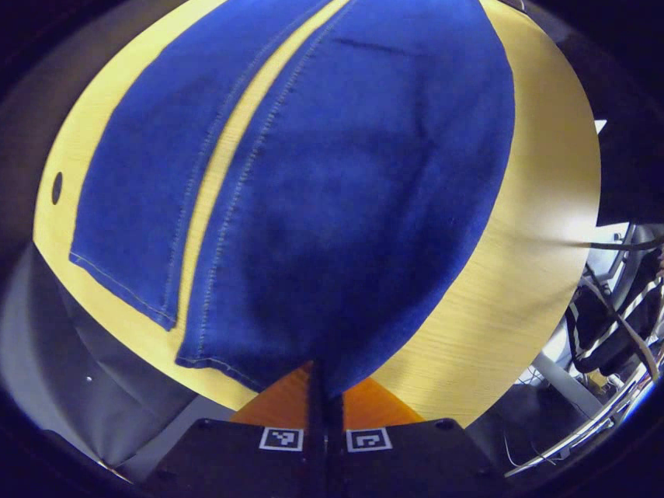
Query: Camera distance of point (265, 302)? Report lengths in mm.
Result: About 149 mm.
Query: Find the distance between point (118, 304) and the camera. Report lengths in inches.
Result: About 7 in.
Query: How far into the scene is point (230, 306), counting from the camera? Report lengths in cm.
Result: About 15 cm.
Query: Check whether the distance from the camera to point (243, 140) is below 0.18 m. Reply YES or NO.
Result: YES.
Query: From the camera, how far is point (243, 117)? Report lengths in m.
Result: About 0.14 m.
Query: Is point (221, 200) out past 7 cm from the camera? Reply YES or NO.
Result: YES.
